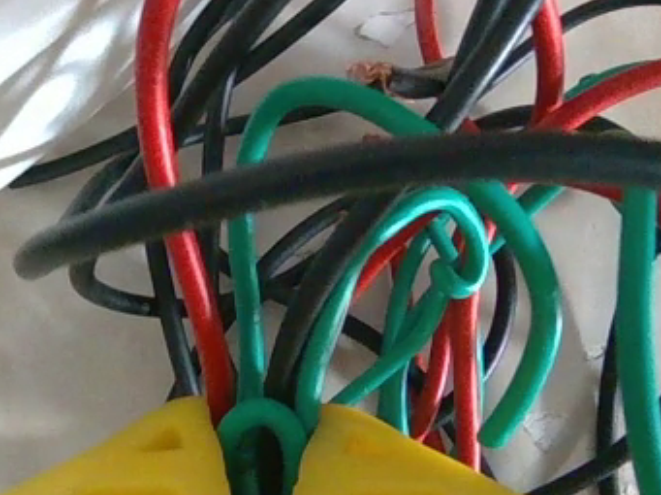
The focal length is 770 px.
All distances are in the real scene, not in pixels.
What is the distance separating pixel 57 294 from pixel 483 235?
72 millimetres

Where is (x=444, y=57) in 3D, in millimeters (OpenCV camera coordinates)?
(22, -36, 146)

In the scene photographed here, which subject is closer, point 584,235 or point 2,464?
point 2,464

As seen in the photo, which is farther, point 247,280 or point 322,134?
point 322,134

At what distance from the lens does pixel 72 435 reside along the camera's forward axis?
123 mm

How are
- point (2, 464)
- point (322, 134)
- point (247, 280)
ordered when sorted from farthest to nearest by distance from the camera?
point (322, 134), point (2, 464), point (247, 280)

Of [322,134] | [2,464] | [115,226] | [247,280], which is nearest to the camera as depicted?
[115,226]

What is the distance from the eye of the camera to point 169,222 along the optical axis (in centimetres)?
6.2

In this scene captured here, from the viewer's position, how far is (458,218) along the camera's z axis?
0.093 m

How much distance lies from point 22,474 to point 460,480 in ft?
0.249

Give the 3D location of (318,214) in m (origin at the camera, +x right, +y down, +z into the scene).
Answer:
(-0.002, -0.006, 0.131)

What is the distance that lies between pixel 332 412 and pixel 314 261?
0.021 metres

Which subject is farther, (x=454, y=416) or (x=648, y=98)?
(x=648, y=98)

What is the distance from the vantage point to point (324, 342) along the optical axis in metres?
0.085

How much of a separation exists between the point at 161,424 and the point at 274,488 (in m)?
0.015

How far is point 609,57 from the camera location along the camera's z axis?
152 mm

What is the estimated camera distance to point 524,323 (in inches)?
5.35

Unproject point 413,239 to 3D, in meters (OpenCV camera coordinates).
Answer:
(0.012, -0.001, 0.110)

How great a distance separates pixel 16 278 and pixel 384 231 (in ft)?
0.237

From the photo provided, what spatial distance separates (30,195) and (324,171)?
8.6 centimetres

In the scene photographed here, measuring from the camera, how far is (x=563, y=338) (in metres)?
0.140

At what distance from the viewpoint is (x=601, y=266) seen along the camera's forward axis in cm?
14.3

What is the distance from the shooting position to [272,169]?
0.197ft
